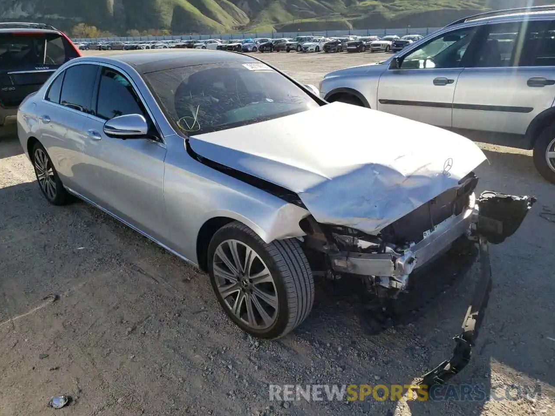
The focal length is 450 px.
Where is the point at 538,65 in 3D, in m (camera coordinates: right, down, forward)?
(3.00, -1.64, 5.12)

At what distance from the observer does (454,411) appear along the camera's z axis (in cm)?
231

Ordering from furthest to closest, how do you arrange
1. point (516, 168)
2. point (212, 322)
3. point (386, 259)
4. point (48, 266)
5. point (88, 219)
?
point (516, 168) → point (88, 219) → point (48, 266) → point (212, 322) → point (386, 259)

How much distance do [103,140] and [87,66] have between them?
3.17 feet

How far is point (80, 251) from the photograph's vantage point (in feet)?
13.4

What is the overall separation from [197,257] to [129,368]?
816mm

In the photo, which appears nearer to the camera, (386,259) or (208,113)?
(386,259)

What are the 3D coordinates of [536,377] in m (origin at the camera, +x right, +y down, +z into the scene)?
(1.44, 0.95, 2.49)

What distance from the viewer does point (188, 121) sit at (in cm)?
324

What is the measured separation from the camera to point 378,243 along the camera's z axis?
8.20 feet

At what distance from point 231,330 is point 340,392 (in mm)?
863

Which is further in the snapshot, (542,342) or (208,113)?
(208,113)

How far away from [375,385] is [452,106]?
4343 mm

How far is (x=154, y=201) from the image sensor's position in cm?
325

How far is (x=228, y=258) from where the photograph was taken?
2.85 metres

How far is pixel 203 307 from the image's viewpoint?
10.6 ft

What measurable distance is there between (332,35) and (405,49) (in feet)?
223

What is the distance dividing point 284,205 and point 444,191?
1025 mm

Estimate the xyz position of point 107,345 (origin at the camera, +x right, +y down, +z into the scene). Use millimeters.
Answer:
(-1105, 895, 2893)

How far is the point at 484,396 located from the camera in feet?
7.84

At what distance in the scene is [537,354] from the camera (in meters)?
2.64

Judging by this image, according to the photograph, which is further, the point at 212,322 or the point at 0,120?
the point at 0,120

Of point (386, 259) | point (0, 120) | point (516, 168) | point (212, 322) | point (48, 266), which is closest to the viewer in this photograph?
point (386, 259)
